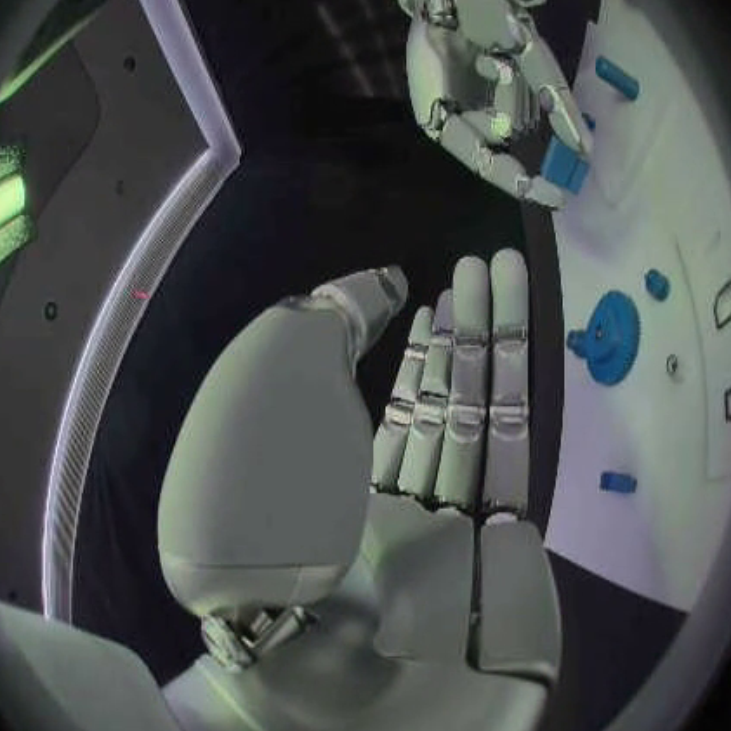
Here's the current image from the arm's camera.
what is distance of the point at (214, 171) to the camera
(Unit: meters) It's 0.948 meters away.
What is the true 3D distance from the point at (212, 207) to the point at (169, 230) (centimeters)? Just about 25.1 centimeters.
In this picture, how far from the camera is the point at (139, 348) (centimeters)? I'd say 69.0 centimeters.
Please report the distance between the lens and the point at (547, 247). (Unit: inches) Somewhere near 10.7 inches.
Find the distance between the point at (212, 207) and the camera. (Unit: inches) It's 37.1 inches away.
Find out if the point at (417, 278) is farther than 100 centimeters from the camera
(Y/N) N
